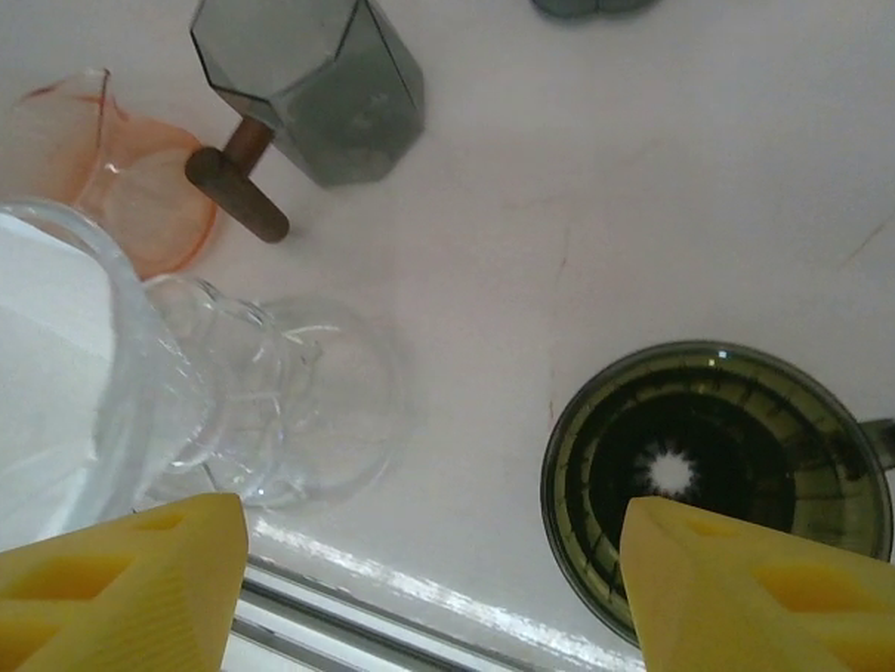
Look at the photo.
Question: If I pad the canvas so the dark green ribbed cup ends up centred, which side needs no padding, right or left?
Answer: left

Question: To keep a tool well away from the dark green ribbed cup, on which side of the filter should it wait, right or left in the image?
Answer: left

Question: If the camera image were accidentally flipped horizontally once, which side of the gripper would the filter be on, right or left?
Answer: right

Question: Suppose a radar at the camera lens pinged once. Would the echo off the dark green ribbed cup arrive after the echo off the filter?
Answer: yes

